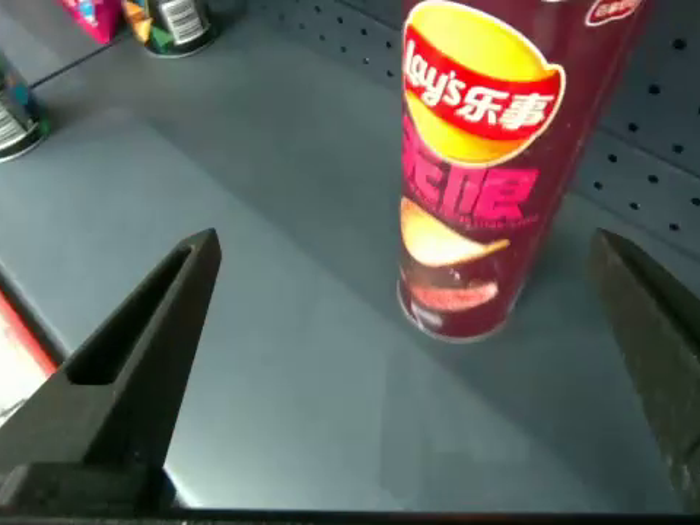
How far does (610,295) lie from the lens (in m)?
0.113

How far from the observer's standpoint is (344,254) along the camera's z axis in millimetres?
292

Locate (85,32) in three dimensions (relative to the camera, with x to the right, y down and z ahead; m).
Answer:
(-0.237, -0.207, 0.440)

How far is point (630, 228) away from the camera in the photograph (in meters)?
0.283

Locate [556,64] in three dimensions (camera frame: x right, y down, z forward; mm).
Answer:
(52, -49, 119)

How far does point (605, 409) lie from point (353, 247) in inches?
6.32

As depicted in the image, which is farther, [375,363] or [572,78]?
[375,363]

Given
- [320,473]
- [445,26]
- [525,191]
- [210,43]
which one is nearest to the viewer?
[445,26]

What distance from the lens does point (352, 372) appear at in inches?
9.91

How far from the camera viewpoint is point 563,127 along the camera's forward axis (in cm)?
13.9

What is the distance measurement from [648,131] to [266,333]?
228mm

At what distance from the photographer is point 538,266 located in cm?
27.7

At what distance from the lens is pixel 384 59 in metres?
0.349

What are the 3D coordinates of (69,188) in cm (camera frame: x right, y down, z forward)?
(-19.1, -5.0, 33.4)

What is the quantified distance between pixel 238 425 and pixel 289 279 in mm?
86

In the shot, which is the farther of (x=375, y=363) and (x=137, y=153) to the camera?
(x=137, y=153)

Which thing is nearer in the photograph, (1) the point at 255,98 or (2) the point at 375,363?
(2) the point at 375,363

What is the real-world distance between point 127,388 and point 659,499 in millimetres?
236

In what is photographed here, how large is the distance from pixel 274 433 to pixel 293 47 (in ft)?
1.034

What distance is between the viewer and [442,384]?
9.65 inches

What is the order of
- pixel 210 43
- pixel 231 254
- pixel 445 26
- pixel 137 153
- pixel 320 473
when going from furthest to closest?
1. pixel 210 43
2. pixel 137 153
3. pixel 231 254
4. pixel 320 473
5. pixel 445 26

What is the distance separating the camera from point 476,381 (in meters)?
0.245
